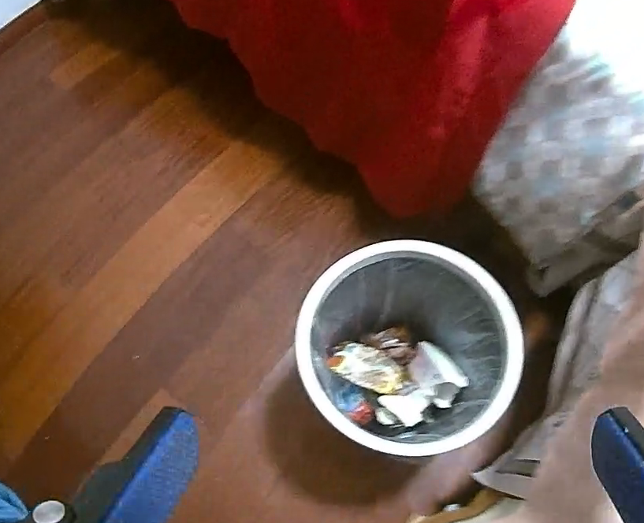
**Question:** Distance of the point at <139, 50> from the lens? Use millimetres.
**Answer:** 1109 millimetres

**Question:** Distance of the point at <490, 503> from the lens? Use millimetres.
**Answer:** 477 millimetres

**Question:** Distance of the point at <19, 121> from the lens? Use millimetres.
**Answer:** 993 millimetres

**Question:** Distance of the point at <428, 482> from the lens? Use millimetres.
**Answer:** 691 millimetres

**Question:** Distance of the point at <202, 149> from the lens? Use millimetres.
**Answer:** 963 millimetres

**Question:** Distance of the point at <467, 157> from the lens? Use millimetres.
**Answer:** 658 millimetres

